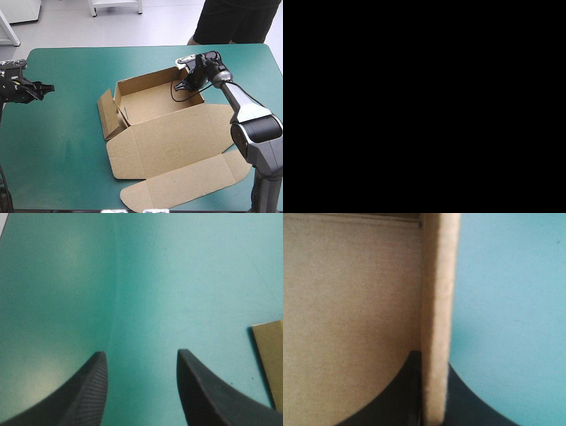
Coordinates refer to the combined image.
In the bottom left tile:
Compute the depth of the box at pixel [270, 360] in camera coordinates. 283mm
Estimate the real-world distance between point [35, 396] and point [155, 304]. 198mm
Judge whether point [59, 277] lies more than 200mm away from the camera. yes
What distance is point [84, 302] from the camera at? 317mm
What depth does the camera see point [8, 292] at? 320mm
